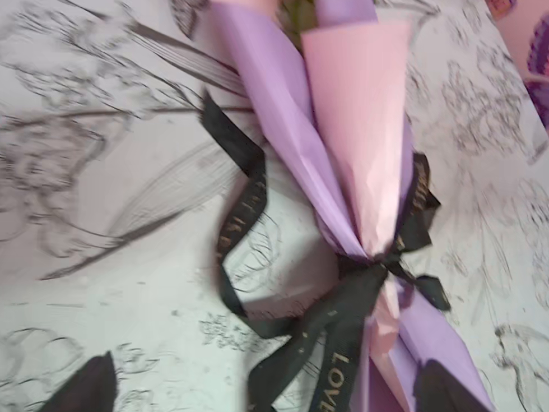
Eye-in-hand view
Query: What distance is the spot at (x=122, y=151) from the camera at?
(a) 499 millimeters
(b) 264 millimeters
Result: b
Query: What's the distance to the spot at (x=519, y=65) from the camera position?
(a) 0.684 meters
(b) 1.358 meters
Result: a
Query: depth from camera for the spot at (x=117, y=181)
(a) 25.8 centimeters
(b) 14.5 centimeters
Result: a
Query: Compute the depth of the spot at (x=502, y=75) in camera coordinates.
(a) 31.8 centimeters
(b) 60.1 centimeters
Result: b
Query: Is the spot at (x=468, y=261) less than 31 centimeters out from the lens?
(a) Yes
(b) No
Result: b
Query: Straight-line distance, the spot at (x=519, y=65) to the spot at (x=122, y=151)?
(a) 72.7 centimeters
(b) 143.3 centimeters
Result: a
